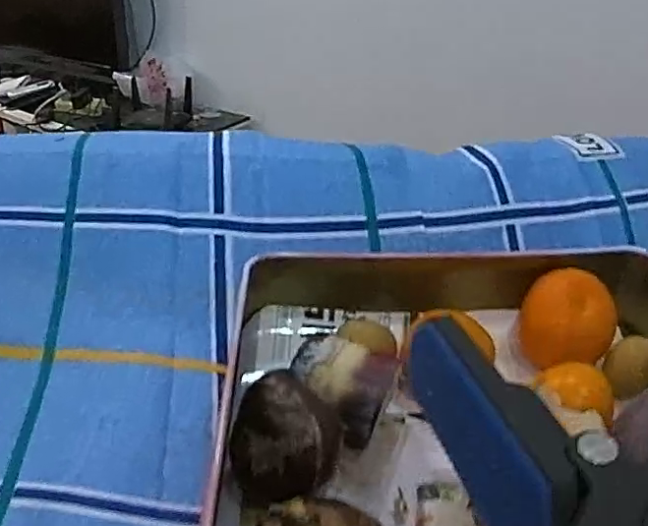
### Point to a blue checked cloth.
(77, 264)

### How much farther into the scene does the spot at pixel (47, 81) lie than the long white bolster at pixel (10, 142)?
can't see any long white bolster

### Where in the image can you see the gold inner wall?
(431, 279)

